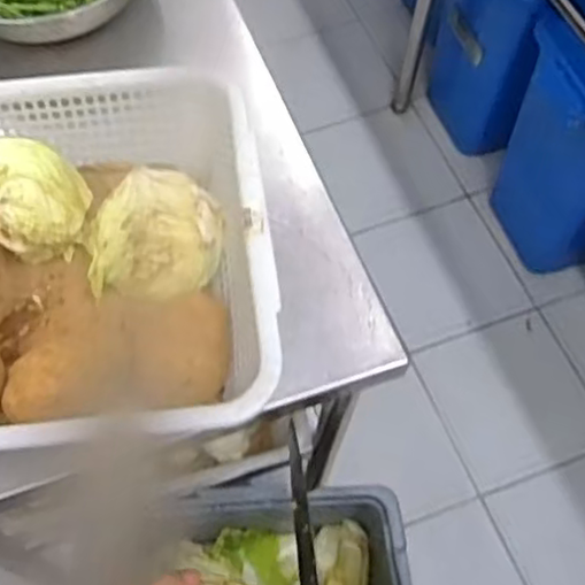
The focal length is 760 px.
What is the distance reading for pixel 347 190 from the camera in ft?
6.569

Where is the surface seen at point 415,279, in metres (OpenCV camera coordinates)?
(0.305, -0.040, 1.977)

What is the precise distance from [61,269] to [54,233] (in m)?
0.054

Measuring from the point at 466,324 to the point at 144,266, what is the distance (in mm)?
1328

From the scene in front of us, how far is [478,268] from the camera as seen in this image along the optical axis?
6.131 ft

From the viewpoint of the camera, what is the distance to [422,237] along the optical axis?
6.428 ft

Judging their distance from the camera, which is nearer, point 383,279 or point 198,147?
point 198,147

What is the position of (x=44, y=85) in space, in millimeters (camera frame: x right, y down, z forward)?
(-236, -197, 687)

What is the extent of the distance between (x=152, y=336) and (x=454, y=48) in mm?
1362

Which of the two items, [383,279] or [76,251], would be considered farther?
[383,279]

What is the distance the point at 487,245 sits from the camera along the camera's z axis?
184.9 cm

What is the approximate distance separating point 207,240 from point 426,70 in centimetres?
142.7

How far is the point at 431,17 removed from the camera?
175.2cm

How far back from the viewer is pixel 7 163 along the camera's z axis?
2.165ft

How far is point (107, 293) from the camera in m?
0.716

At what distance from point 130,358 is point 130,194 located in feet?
0.500

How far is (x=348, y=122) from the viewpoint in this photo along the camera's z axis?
2.002 metres

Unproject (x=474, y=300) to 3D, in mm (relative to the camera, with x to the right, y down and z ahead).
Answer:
(426, 11, 1876)

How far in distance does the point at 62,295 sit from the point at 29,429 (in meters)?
0.178

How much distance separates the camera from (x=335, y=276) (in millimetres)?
748
